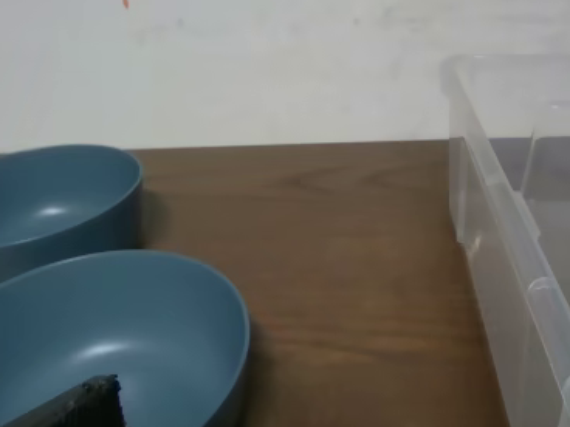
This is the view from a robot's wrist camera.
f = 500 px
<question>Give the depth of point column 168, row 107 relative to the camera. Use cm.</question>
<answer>61.3</answer>
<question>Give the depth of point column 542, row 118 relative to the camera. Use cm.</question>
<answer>42.0</answer>
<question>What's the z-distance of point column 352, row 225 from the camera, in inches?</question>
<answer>17.9</answer>
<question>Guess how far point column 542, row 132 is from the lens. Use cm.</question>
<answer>42.6</answer>
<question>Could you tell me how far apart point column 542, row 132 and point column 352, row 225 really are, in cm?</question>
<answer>19.1</answer>
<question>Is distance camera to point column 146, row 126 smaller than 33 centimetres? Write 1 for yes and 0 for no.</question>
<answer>0</answer>
